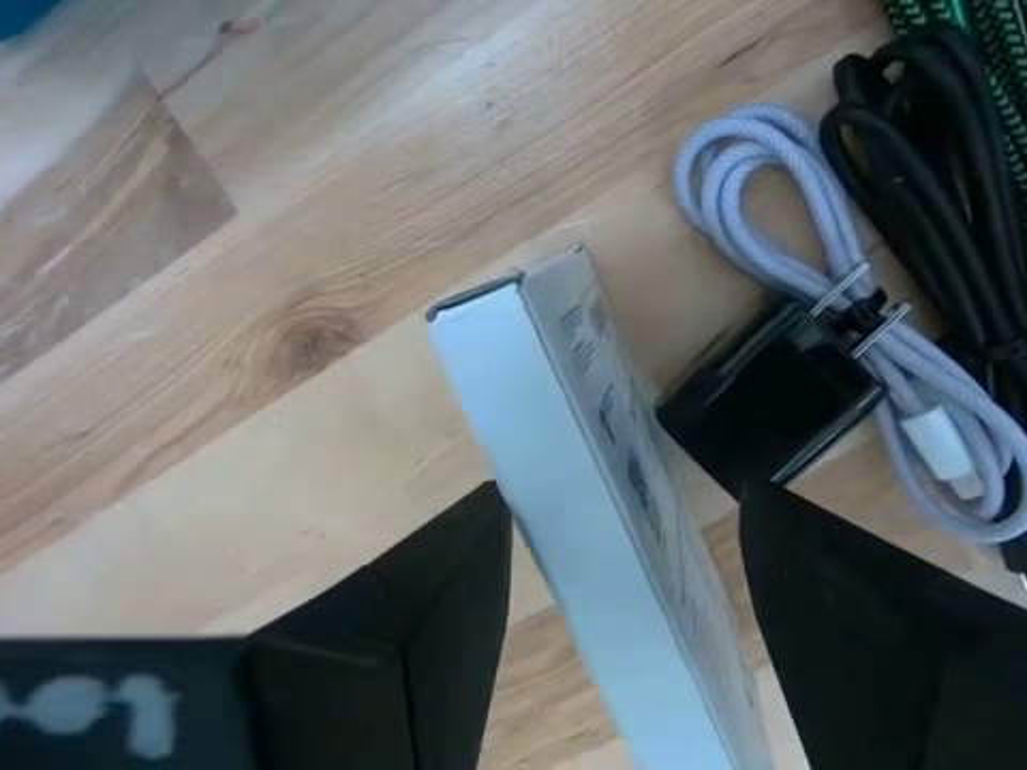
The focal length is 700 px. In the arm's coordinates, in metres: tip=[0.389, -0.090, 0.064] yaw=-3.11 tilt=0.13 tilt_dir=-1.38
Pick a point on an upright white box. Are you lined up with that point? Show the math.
Upright white box: at (587, 514)
Where the gripper would land: (633, 512)
Gap right in the picture ≈ -0.007 m
Gap up in the picture ≈ 0.005 m
Picture right, in the arm's axes = (cos(yaw), sin(yaw)) = (cos(-3.11), sin(-3.11)) = (-1.000, -0.032)
Picture up, in the arm's axes = (-sin(yaw), cos(yaw)) = (0.032, -1.000)
Move = gap right · picture right + gap up · picture up = -0.007 · (-1.000, -0.032) + 0.005 · (0.032, -1.000) = (0.007, -0.005) m
New position = tip + move = (0.389, -0.090) + (0.007, -0.005) = (0.396, -0.095) m
Distance to move = √(0.007² + (-0.005)²) = 0.009 m
Lined up (within 0.02 m)? 0.009 < 0.02, so yes
